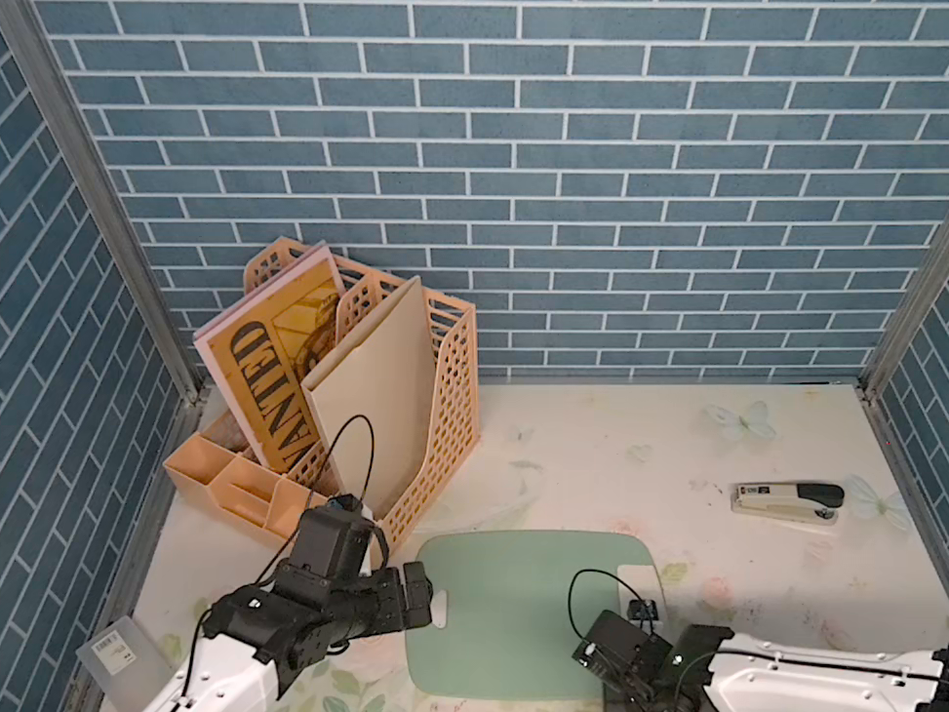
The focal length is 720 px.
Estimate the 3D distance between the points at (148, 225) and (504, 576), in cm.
71.9
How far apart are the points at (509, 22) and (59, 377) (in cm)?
69.9
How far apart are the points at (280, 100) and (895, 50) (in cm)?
75.2
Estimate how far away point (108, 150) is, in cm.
95.0
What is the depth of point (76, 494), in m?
0.94
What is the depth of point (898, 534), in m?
1.06
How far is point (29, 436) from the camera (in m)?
0.85
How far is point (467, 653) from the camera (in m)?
0.91
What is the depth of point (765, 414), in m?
1.21
